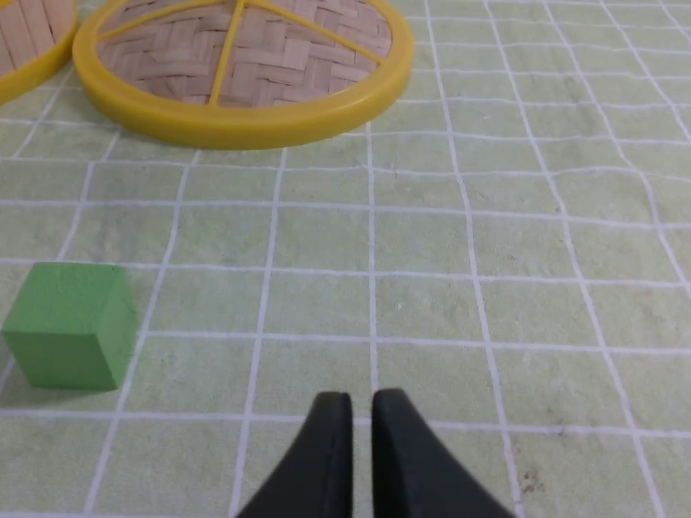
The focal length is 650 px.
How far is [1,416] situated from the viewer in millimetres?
244

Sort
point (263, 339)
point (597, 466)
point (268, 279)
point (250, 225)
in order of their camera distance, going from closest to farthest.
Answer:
point (597, 466)
point (263, 339)
point (268, 279)
point (250, 225)

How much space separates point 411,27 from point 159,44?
0.620 ft

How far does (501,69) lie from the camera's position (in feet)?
1.48

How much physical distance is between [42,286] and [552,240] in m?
0.23

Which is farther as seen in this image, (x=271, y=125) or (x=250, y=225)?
(x=271, y=125)

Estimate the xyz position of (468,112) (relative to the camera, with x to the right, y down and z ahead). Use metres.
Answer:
(0.076, -0.091, 0.409)

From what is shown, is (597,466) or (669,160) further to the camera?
(669,160)

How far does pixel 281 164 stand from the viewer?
36.5 centimetres

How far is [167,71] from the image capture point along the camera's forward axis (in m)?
0.39

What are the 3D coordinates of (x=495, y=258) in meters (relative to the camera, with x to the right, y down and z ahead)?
(0.072, 0.000, 0.315)

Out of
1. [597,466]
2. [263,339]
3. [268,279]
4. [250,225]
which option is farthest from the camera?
[250,225]

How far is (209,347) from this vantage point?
0.27m

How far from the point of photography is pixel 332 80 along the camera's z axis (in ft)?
1.30

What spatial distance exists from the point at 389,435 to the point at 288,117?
0.30 m

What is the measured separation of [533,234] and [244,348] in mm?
156

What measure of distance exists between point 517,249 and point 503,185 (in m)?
0.05

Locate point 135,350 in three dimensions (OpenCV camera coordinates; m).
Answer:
(-0.087, 0.038, 0.269)

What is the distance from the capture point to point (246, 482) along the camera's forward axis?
0.749ft

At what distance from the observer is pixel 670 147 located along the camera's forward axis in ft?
1.27

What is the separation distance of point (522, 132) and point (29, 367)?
29.4 cm

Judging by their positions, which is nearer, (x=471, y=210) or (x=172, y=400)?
(x=172, y=400)

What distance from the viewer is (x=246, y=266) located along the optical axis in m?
0.31
